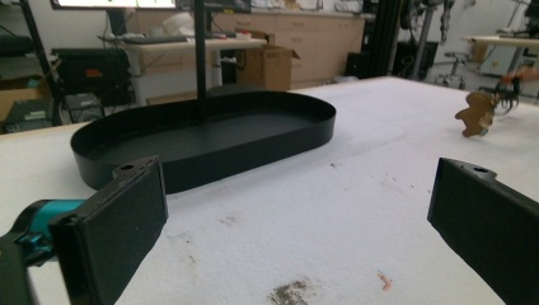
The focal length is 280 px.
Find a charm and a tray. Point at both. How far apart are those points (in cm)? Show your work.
Charm: at (476, 115), depth ≈ 35.7 cm
Tray: at (191, 136), depth ≈ 33.4 cm
Gap across the image ≈ 36.6 cm
Depth gap = 35.7 - 33.4 = 2.3 cm
Straight-line distance = sqrt(gap across the image^2 + depth gap^2) = sqrt(36.6^2 + 2.3^2) = 36.7 cm
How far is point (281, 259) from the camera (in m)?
0.169
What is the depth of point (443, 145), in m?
0.336
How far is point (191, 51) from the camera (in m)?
1.458
